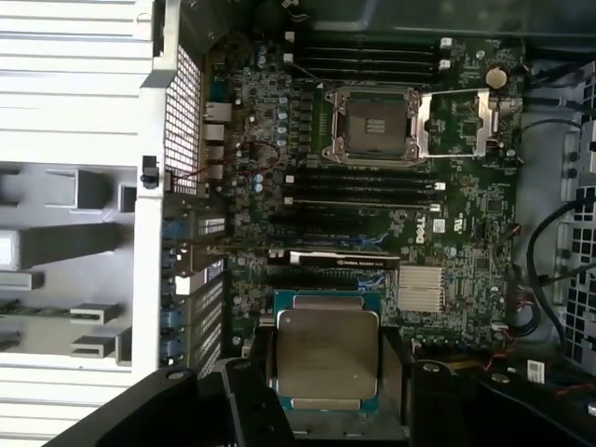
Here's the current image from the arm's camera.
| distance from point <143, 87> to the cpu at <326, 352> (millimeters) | 181 |
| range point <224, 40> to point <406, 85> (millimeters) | 183 |
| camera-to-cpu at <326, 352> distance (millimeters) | 156 |
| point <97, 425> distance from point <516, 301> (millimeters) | 387 |
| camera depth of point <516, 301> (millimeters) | 364 |
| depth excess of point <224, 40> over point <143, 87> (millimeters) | 140 |
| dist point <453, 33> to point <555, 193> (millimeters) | 193 |
